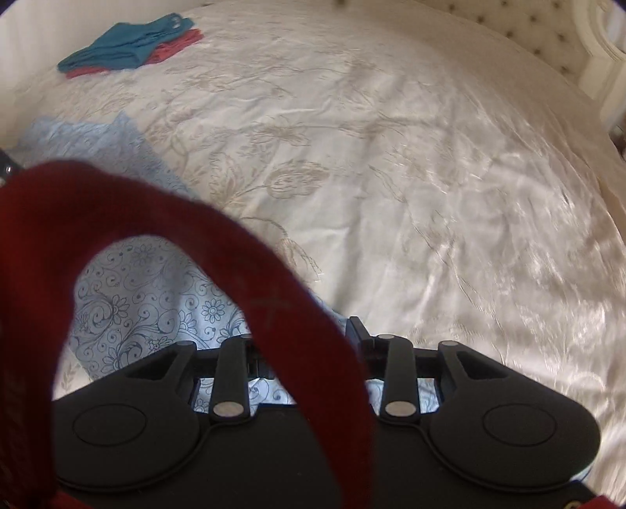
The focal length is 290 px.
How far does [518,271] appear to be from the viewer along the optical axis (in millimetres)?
231

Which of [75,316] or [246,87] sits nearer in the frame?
[75,316]

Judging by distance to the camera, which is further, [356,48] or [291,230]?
[356,48]

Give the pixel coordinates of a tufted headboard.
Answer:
[520,27]

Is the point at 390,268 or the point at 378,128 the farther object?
the point at 378,128

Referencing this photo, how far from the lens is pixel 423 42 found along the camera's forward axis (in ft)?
2.281

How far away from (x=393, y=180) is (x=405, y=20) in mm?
1040

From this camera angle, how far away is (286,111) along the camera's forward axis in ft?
1.061

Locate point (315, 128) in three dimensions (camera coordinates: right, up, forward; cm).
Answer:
(-0.1, 14.6, 30.8)

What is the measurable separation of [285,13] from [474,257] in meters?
0.891

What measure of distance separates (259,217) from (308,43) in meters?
0.504

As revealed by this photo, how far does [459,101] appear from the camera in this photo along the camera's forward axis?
0.434 metres

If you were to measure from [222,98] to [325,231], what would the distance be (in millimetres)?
249

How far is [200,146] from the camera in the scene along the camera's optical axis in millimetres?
277

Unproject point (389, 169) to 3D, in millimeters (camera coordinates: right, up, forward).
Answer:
(73, 89, 281)

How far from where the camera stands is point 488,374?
69 millimetres

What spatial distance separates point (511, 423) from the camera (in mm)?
45

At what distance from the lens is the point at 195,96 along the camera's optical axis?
0.329 metres
